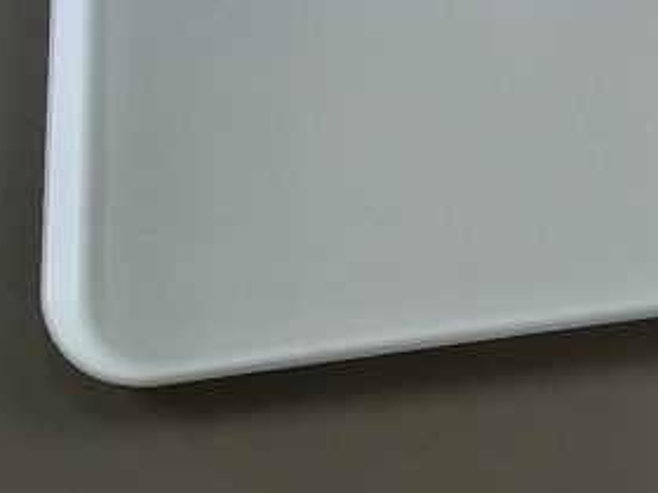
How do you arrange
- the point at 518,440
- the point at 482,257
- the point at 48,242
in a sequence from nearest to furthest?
the point at 518,440, the point at 482,257, the point at 48,242

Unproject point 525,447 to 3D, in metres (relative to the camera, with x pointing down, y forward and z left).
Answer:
(0.052, 0.281, -0.051)

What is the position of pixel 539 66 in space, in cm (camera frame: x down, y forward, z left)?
(-5.2, 32.2, -6.1)

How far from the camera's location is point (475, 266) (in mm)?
303

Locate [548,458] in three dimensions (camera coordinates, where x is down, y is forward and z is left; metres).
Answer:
(0.055, 0.278, -0.056)

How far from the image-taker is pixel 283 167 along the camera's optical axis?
33.2cm

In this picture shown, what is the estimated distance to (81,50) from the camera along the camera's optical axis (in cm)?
36.5

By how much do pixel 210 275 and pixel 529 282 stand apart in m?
0.094

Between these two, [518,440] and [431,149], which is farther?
[431,149]

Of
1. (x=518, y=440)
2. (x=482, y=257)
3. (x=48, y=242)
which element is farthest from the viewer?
(x=48, y=242)

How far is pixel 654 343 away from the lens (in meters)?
0.283

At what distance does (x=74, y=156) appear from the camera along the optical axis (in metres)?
0.347

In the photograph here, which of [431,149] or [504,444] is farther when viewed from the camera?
[431,149]

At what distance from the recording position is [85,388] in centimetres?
32.1

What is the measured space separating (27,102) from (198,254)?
9.1 cm

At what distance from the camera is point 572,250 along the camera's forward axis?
298 millimetres

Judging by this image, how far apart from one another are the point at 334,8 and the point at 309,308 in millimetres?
101

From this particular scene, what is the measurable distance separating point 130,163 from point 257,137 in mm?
43

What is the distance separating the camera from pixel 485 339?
0.289m

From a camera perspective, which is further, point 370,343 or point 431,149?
point 431,149

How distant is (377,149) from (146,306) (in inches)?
3.29

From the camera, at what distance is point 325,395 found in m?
0.301

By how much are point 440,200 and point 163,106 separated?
0.324 ft
